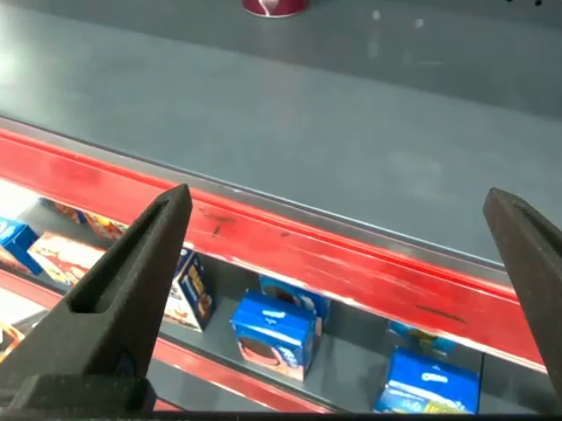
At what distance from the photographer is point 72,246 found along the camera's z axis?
0.56 m

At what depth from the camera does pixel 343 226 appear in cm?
17.6

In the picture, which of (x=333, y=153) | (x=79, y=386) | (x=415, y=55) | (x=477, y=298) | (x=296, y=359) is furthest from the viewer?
(x=296, y=359)

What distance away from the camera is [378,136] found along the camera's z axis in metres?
0.21

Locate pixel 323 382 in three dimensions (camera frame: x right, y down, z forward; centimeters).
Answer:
(5.7, 22.7, 50.3)

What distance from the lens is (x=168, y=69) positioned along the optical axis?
10.60 inches

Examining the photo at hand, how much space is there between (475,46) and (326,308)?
1.187 feet

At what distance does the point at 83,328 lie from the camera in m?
0.07

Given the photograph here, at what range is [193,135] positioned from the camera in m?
0.23

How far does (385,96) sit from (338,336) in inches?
15.32

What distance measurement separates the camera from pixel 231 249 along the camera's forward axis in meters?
0.21

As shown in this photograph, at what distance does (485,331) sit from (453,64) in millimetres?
180

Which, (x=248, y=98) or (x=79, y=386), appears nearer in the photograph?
(x=79, y=386)

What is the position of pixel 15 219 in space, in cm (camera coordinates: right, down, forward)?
(-43.9, 1.5, 68.0)

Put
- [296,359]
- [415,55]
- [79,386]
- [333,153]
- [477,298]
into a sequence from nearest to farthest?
[79,386] → [477,298] → [333,153] → [415,55] → [296,359]

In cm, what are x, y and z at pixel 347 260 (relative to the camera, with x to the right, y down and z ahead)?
(3.2, 2.4, 18.3)

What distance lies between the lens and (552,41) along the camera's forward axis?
0.876ft

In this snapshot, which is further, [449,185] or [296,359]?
[296,359]

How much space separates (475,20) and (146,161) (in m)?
0.27

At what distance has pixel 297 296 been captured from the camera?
45.8 centimetres

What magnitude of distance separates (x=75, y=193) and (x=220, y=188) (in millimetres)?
117

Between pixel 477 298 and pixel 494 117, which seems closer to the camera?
pixel 477 298

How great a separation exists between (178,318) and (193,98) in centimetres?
36.6
